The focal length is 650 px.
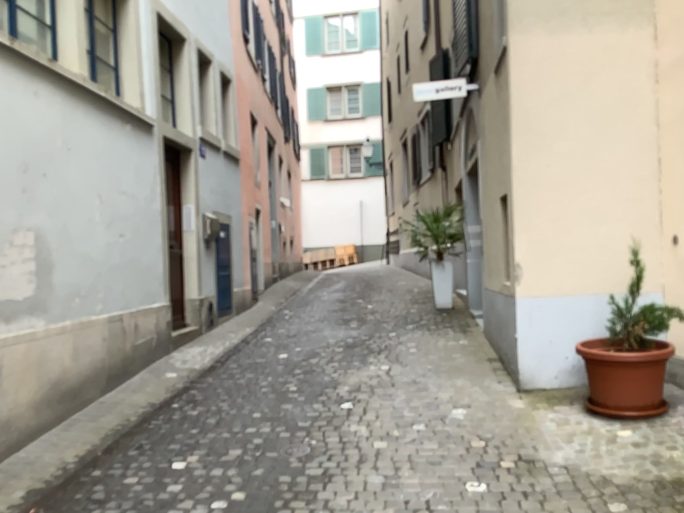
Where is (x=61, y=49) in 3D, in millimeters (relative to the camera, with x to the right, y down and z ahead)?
(-1993, -1474, 4640)

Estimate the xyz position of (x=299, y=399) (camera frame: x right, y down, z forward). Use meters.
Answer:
(-0.32, 1.09, 4.95)

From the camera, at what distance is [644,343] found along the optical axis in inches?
169

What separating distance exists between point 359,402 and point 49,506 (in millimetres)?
2253

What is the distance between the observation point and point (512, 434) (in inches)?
158

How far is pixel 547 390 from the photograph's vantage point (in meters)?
4.79

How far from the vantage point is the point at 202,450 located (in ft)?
13.0

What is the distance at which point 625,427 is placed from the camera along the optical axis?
13.1 ft

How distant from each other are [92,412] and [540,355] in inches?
129

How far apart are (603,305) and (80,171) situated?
157 inches

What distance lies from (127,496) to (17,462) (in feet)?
3.09

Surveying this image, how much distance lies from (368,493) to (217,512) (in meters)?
0.75

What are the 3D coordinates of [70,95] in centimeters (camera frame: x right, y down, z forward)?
(-199, -118, 479)

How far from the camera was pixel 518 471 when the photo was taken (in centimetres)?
346

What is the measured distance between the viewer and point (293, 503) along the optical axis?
319cm

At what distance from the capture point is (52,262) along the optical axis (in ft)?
14.6

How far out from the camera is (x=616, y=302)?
450cm
